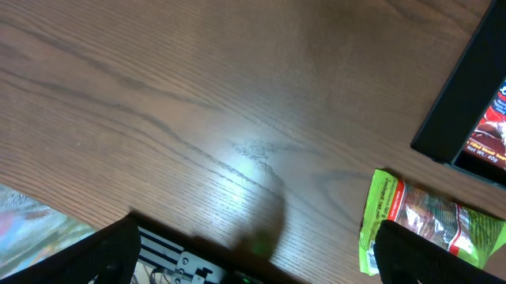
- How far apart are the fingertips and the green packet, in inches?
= 12.4
